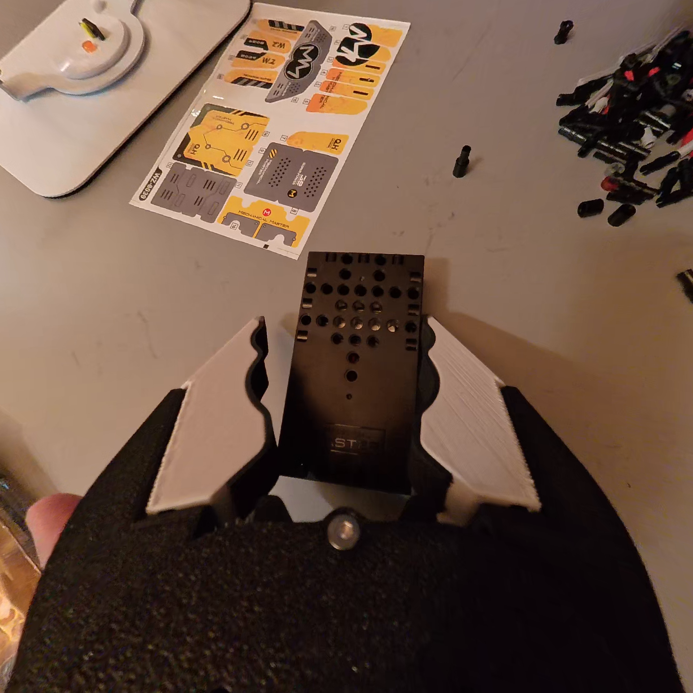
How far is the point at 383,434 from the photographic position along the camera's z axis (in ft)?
0.395

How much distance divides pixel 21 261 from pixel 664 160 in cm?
39.3

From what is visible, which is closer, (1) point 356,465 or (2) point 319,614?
(2) point 319,614

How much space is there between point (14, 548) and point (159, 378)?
0.313ft

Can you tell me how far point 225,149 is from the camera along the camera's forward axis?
0.199 meters

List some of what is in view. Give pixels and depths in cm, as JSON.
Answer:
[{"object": "loose pin", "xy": [462, 161], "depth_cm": 16.2}, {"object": "grey table", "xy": [525, 337], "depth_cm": 14.6}]

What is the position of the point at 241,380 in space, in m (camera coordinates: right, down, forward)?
(-0.033, 0.011, 0.092)

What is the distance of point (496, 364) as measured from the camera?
14.5 cm

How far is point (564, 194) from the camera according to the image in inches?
6.33

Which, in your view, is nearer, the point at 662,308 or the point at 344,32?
the point at 662,308

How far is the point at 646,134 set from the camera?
0.158m

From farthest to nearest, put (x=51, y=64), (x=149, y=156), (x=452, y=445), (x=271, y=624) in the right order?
1. (x=51, y=64)
2. (x=149, y=156)
3. (x=452, y=445)
4. (x=271, y=624)

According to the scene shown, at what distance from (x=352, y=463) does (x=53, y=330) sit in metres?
0.203

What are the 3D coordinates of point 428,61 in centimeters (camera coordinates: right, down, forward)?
(5.5, -19.1, 19.5)

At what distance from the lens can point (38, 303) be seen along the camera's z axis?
0.188 m

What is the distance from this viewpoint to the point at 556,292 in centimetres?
14.9

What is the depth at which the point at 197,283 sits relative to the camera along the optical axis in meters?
0.177
